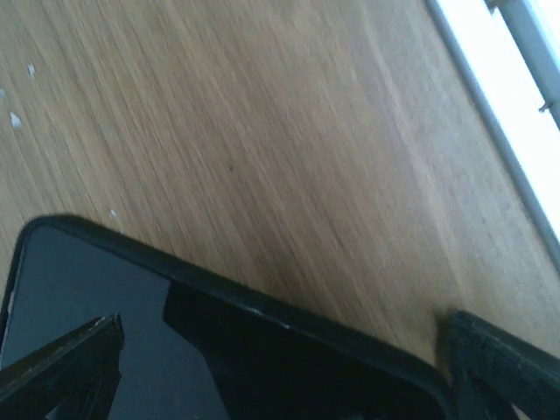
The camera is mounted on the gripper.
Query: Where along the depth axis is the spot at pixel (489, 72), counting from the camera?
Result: About 3 inches.
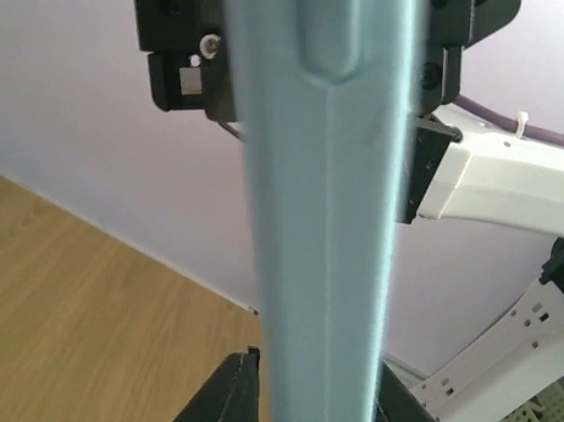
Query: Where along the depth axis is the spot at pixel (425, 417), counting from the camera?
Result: About 3 inches.
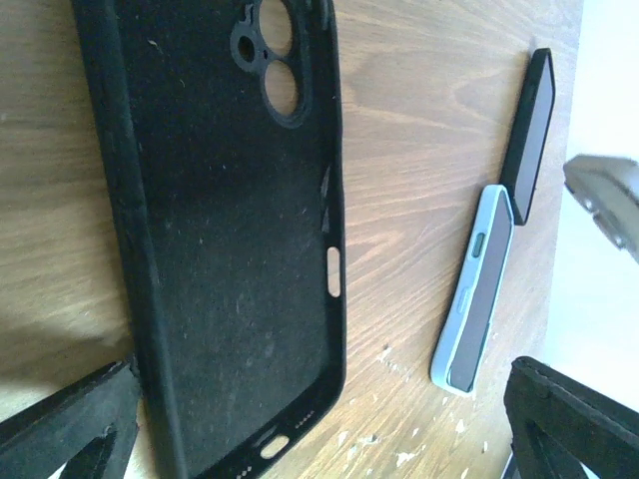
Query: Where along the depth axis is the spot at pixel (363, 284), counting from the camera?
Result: About 7 inches.
